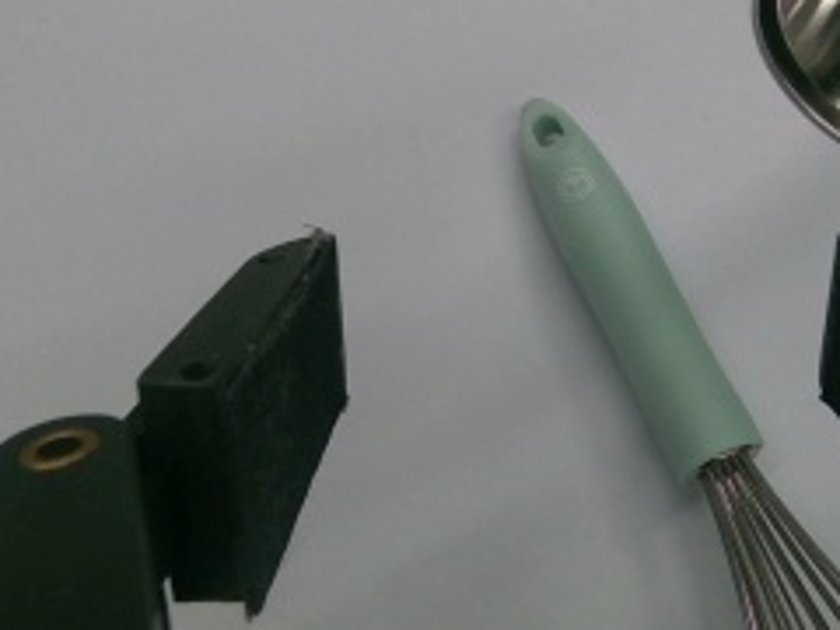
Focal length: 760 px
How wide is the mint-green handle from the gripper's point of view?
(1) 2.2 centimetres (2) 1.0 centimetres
1
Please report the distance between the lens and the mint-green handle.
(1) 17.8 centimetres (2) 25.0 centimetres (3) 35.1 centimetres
1
